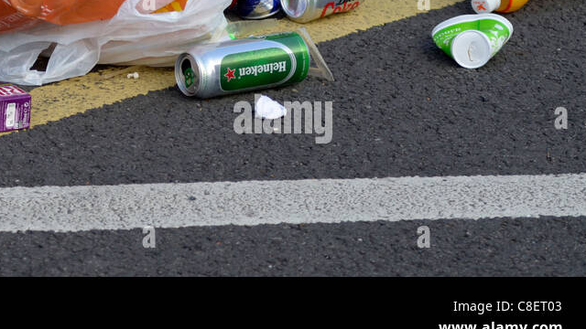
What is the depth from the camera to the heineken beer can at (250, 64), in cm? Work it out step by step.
Edge pixels: (174, 75), (310, 55)
Real size across the line of sight ≈ 33.0 cm
Size in pixels = sqrt((310 - 174)^2 + (75 - 55)^2) = 137 px
Focal length ≈ 2470 px
Distance from the camera = focal length * real size / size in pixels = 2470 * 33.0 / 137 = 595.0 cm
